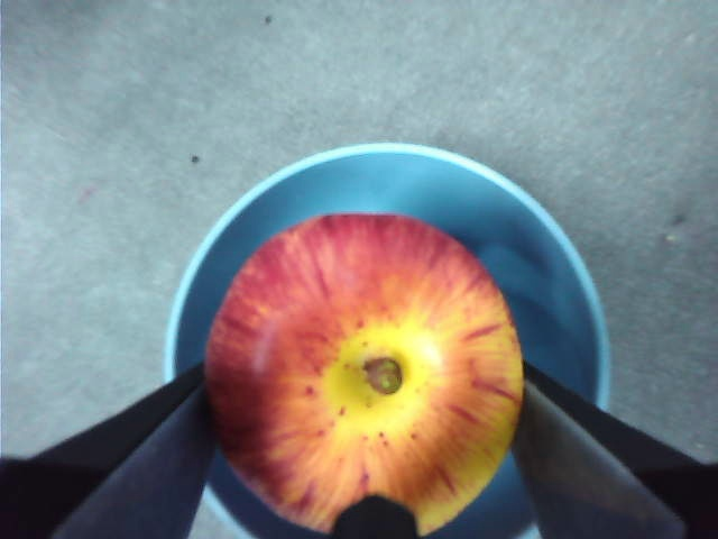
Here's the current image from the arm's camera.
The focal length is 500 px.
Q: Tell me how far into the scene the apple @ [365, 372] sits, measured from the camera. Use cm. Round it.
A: 9 centimetres
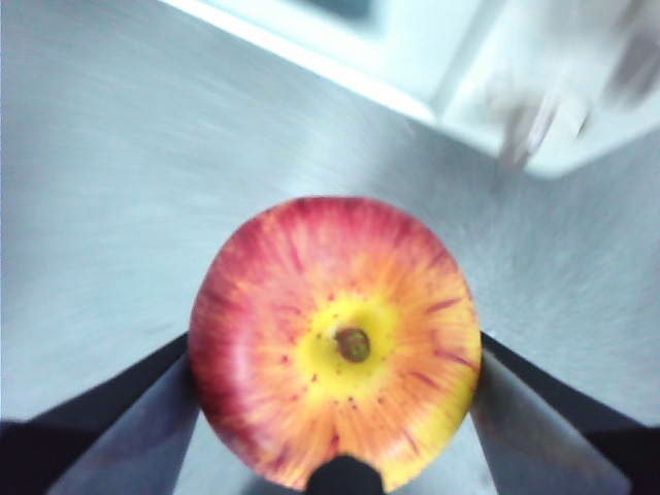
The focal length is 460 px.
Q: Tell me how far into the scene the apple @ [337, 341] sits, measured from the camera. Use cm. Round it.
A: 9 centimetres
